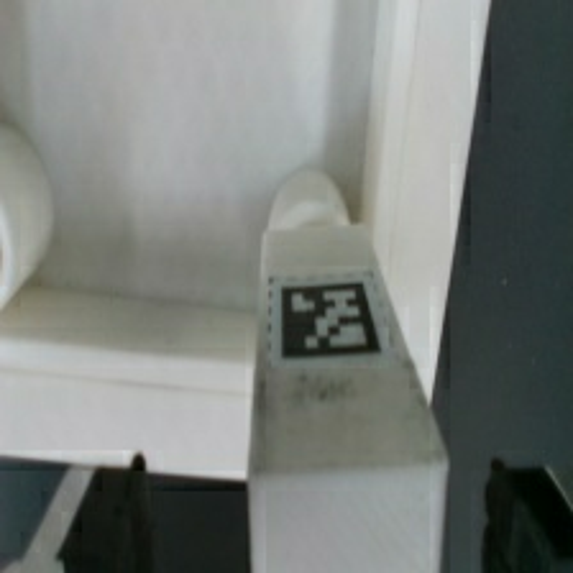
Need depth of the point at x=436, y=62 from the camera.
Looking through the camera, the point at x=436, y=62 is about 12 cm away.
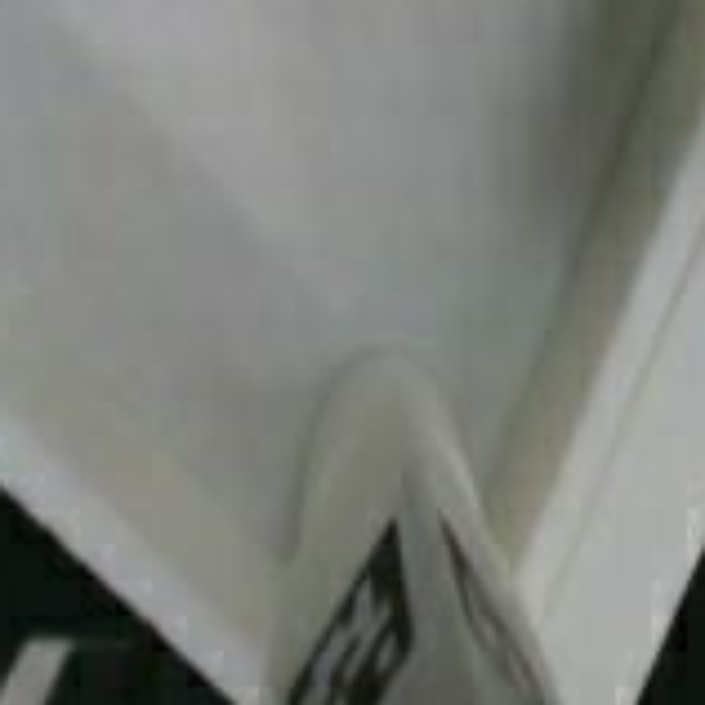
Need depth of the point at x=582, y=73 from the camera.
Looking through the camera, the point at x=582, y=73 is about 14 cm away.
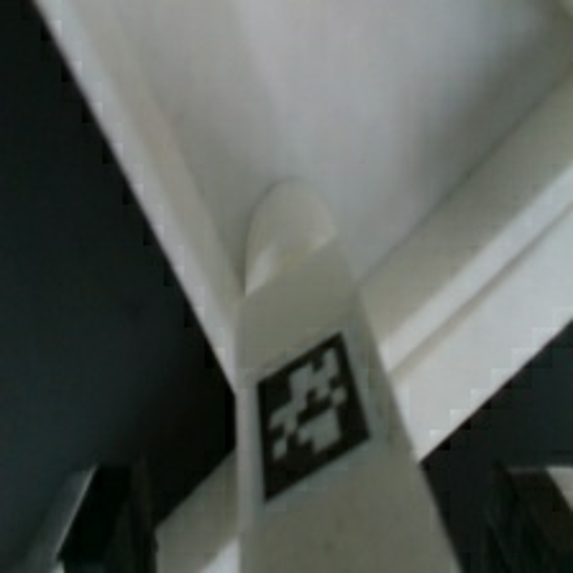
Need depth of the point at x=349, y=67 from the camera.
Looking through the camera, the point at x=349, y=67 is about 13 cm away.
